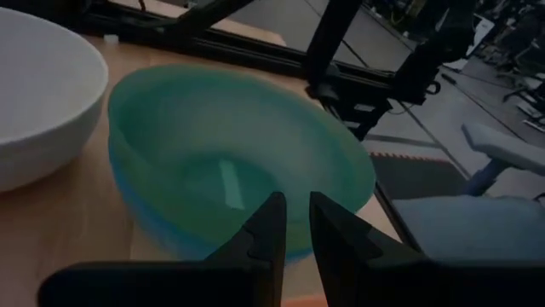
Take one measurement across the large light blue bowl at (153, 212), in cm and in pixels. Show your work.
Physical size ≈ 16.7 cm
Opposite edges: (109, 159), (373, 166)
Apparent size = √((373 - 109)² + (166 - 159)²) = 264 px
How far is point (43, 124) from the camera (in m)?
0.225
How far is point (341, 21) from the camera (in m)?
0.408
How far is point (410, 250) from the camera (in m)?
0.063
